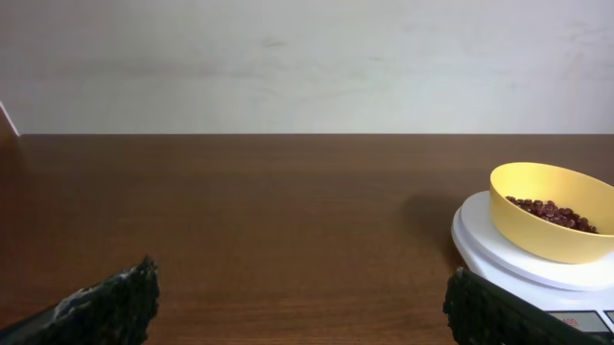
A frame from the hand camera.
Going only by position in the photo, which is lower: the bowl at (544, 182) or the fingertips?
The fingertips
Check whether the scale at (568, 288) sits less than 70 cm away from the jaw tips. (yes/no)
Yes
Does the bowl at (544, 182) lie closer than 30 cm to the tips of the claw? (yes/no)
No
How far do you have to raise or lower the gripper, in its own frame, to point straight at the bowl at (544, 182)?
8.7 cm down
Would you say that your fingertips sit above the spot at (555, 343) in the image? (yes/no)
Yes
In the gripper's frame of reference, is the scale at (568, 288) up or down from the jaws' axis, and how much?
13.6 cm down
